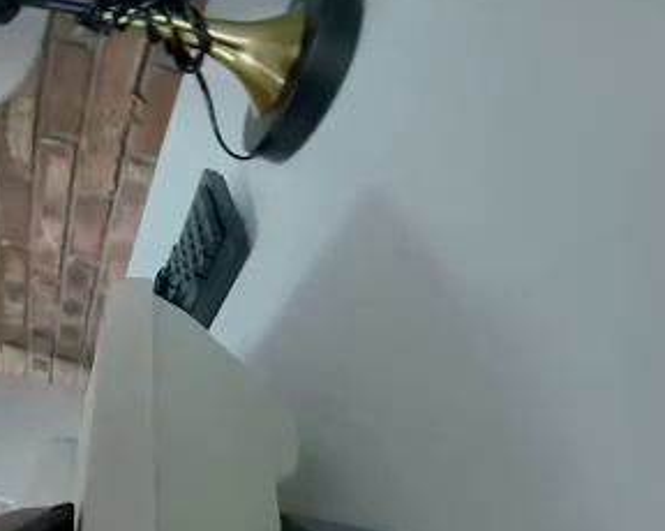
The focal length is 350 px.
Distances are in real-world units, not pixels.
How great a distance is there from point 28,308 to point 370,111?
611 mm

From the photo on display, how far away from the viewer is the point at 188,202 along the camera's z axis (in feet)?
1.160

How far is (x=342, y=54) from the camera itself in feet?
0.632

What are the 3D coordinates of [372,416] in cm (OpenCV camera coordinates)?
(1.7, 5.3, 12.5)

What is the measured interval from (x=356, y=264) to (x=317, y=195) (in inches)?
2.21

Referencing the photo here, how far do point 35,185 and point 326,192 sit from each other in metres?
0.427

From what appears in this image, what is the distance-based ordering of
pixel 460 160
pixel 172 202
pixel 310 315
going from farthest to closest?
1. pixel 172 202
2. pixel 310 315
3. pixel 460 160

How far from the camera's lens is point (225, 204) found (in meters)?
0.278

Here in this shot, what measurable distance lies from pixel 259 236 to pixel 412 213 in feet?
0.411

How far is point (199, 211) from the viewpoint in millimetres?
289

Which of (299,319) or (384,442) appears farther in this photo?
(299,319)

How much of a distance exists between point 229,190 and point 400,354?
0.781 ft

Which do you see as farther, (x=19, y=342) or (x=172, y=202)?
(x=19, y=342)

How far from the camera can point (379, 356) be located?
0.132m

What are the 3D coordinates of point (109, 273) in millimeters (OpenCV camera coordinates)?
(-338, 0, 472)

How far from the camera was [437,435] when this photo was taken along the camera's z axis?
103 mm

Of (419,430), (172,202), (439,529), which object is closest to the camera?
(439,529)

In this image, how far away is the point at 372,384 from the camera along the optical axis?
5.14 inches

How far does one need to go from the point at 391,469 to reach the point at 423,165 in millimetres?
110

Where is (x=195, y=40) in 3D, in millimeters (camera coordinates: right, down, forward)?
(-73, -148, 203)

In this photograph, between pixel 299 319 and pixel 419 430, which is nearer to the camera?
pixel 419 430

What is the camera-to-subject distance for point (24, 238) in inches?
15.34

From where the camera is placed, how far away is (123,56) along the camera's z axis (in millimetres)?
339
